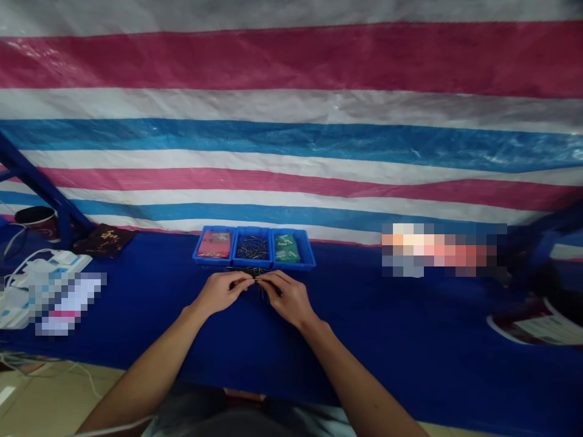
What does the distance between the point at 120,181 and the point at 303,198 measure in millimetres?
467

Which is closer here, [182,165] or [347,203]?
[182,165]

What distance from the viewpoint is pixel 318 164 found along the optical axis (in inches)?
16.72

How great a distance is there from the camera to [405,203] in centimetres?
56.3

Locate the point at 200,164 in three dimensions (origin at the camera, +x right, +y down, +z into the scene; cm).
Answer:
(-20.4, -16.7, 39.7)

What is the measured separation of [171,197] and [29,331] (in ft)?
1.509

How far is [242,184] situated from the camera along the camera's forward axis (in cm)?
46.4

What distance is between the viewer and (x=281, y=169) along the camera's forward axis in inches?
17.00

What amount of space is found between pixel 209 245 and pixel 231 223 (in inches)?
4.41

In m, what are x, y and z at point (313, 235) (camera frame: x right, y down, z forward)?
(0.057, 0.068, 0.609)

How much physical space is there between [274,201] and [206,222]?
0.685 ft

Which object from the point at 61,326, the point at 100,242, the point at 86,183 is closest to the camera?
the point at 61,326

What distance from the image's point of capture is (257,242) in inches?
21.55

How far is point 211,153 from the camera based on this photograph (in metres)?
0.381

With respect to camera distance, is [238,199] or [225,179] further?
[238,199]

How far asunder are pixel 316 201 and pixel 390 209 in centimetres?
17.1

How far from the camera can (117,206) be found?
40.8 centimetres

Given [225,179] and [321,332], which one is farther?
[225,179]

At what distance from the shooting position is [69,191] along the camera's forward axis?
1.137 ft

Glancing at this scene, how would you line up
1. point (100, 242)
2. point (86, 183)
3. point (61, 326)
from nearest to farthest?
point (61, 326), point (86, 183), point (100, 242)

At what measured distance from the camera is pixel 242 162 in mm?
414

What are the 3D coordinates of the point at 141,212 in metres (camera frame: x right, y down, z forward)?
(-0.408, -0.023, 0.431)

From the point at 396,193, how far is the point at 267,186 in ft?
0.939
